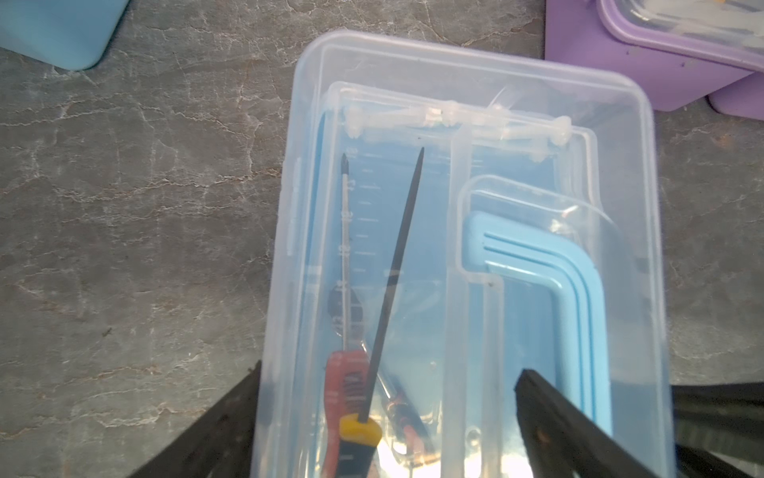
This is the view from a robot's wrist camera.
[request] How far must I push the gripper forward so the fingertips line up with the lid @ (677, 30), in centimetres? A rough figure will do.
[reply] The lid @ (677, 30) is 15 cm ahead.
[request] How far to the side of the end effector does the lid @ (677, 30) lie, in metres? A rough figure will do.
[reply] For the lid @ (677, 30): 0.19 m to the right.
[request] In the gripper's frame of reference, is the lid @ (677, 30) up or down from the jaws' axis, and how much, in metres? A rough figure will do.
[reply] For the arm to point straight at the lid @ (677, 30), its up/down shift in gripper coordinates is 0.12 m up.
